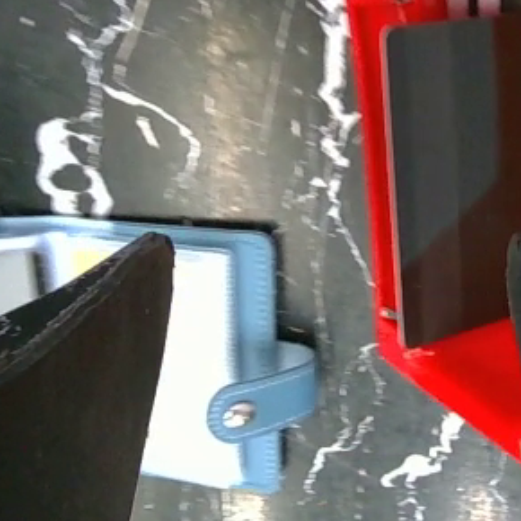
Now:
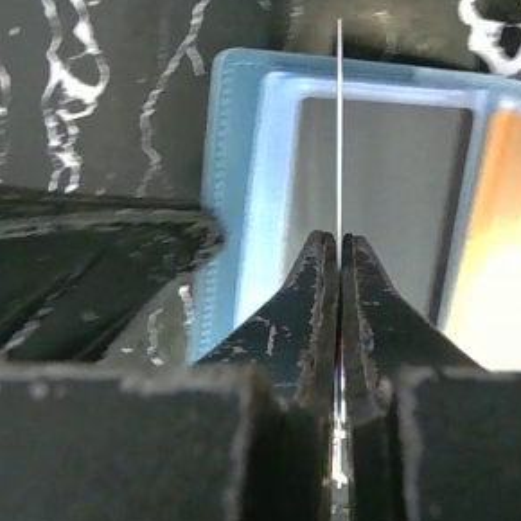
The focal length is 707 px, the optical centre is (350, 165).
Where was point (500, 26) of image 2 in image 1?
[74, 194]
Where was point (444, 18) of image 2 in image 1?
[29, 191]
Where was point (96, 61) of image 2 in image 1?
out of view
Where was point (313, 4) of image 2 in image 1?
out of view
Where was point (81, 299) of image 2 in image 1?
out of view
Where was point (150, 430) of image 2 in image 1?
on the gripper
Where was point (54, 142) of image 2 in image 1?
out of view
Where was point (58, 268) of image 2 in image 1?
out of view
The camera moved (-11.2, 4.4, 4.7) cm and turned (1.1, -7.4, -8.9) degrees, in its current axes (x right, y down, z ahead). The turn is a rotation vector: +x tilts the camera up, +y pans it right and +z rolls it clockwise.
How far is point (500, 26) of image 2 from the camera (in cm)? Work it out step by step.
Same point in image 1: (74, 194)
Lens distortion: small
Corrected for the turn = (74, 194) rotated by (-1.1, 7.4, 8.9) degrees = (172, 172)
Disparity in x = 172 − 500 = -328 px
Pixels from centre = 172 − 350 = -178 px
Depth = (focal length × move right − pixels from centre × move ahead) / disparity = (707 × (-11.2) − (-178) × 4.7) / (-328) = (-7918.4 − (-836.6)) / (-328) = -7081.8 / (-328) = 21.6 cm
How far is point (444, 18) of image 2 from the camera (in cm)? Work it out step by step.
Same point in image 1: (29, 191)
Lens distortion: small
Corrected for the turn = (29, 191) rotated by (-1.1, 7.4, 8.9) degrees = (132, 162)
Disparity in x = 132 − 444 = -312 px
Pixels from centre = 132 − 350 = -218 px
Depth = (focal length × move right − pixels from centre × move ahead) / disparity = (707 × (-11.2) − (-218) × 4.7) / (-312) = (-7918.4 − (-1024.6)) / (-312) = -6893.8 / (-312) = 22.1 cm
